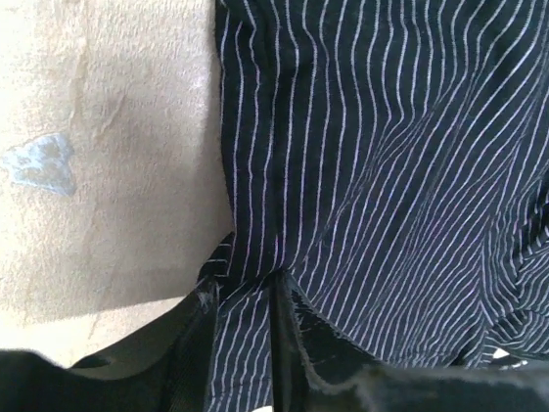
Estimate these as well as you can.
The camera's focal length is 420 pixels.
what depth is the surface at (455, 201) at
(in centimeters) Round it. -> Approximately 18 centimeters.
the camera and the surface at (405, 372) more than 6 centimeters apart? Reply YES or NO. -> NO.
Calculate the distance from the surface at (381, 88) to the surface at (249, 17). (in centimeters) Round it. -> Approximately 5 centimeters.
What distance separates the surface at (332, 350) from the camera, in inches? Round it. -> Approximately 3 inches.
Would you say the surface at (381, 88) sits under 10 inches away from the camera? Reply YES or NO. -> YES.
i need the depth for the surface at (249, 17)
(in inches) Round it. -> Approximately 4 inches.
